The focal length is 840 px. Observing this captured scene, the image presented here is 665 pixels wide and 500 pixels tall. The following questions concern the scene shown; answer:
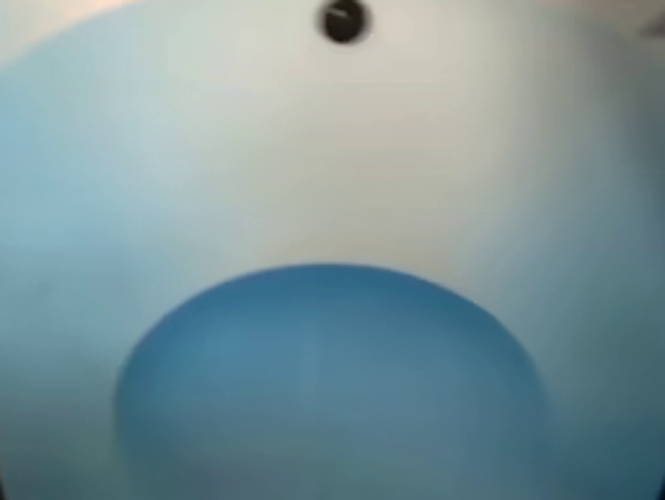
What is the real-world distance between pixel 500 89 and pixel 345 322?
2.5 centimetres

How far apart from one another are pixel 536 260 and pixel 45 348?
1.80 inches

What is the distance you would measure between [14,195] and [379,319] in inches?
1.33

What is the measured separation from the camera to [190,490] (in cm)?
8.9

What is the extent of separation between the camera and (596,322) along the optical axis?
79 millimetres

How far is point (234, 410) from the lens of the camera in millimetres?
83

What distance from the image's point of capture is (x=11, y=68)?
6.3 cm

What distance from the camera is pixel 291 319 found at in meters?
0.077

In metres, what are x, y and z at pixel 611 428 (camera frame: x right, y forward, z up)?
(0.028, 0.087, -0.018)

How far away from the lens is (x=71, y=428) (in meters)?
0.084

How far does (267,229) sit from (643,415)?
43 mm

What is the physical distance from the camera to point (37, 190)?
0.068 m

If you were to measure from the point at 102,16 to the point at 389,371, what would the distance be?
42mm

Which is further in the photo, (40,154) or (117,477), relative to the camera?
(117,477)

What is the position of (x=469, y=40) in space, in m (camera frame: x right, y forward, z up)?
(0.010, 0.063, 0.016)

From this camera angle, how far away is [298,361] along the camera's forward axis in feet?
0.262

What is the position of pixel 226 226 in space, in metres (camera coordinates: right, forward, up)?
(-0.009, 0.071, 0.002)

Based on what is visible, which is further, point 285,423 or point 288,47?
point 285,423

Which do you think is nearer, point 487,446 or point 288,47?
point 288,47

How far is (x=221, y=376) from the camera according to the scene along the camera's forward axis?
80 mm
